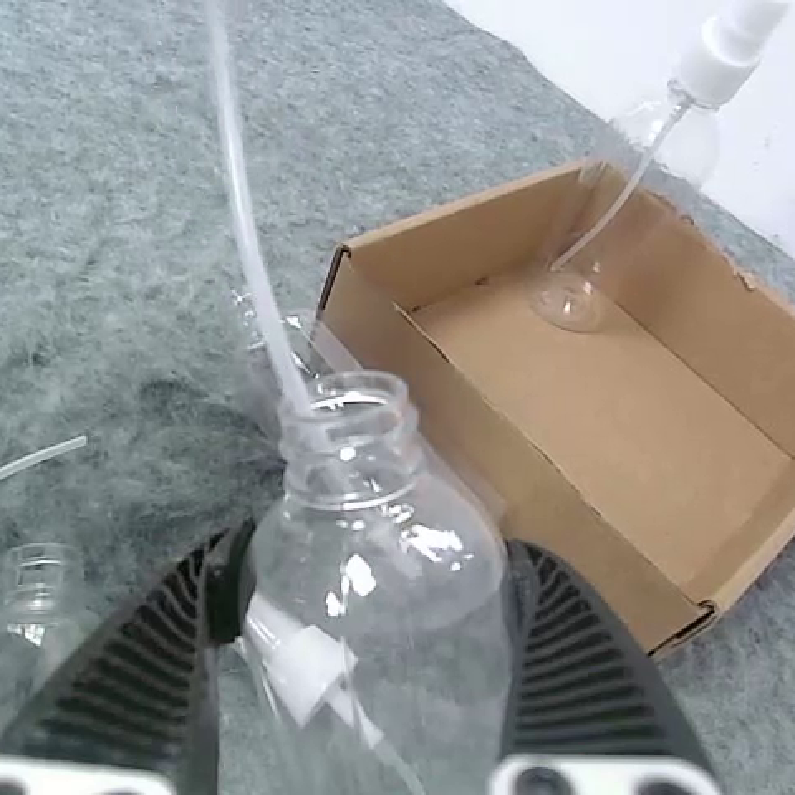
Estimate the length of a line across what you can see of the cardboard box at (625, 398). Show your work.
True size ≈ 19.2 cm
Edge pixels: (405, 220), (792, 534)
Size in the image = √((792 - 405)² + (534 - 220)²) = 498 px
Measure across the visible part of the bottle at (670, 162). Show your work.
True size ≈ 4.9 cm
Edge pixels: (614, 121), (701, 185)
Size in the image = √((701 - 614)² + (185 - 121)²) = 108 px
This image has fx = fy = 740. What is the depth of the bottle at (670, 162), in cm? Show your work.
Distance = focal length · true size / size in the image = 740 · 4.9 / 108 = 33.6 cm
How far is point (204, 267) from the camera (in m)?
0.33
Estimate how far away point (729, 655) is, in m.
0.29
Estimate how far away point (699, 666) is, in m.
0.29
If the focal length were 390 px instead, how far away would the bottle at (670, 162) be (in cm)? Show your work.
Distance = focal length · true size / size in the image = 390 · 4.9 / 108 = 17.7 cm
